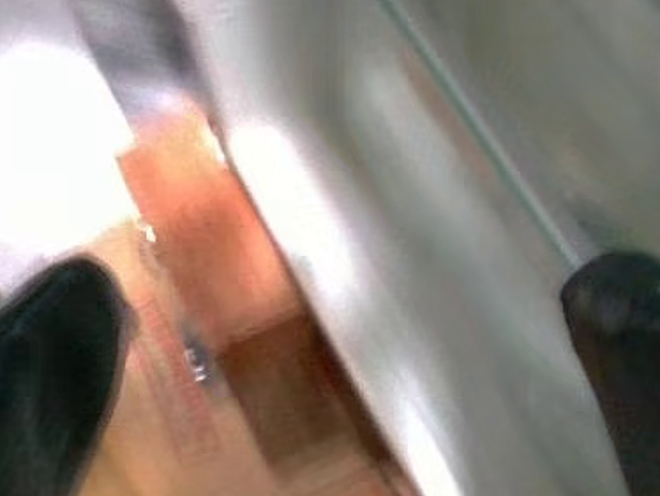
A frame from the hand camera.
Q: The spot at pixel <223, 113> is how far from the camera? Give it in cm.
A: 49cm from the camera.
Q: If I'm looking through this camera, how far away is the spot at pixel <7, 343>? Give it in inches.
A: Around 3in.
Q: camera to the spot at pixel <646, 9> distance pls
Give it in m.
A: The camera is 0.36m from the spot at pixel <646, 9>.
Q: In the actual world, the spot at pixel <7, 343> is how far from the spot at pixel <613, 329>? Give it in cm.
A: Roughly 7cm.
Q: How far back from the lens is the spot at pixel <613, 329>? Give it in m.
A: Estimated at 0.09m.
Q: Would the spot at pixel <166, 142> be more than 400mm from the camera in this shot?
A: yes
